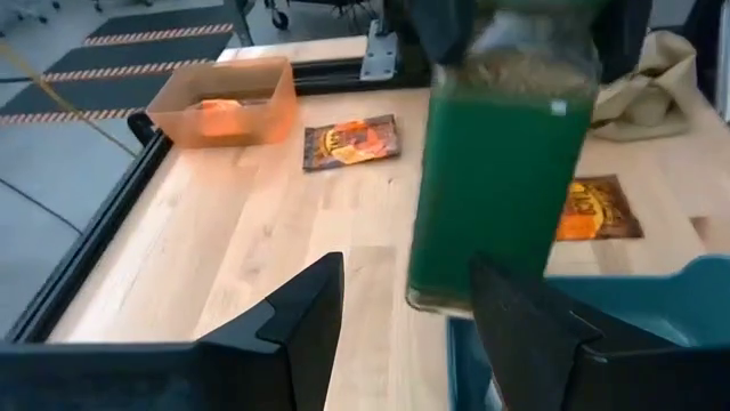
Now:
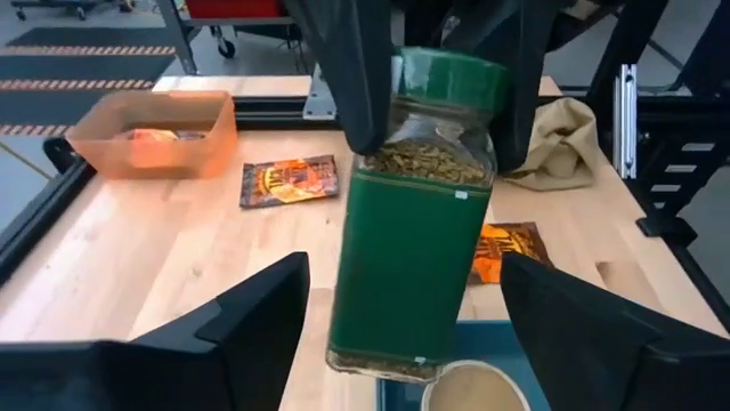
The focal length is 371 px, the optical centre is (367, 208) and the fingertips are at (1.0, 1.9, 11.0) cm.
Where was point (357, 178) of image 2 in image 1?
[438, 98]
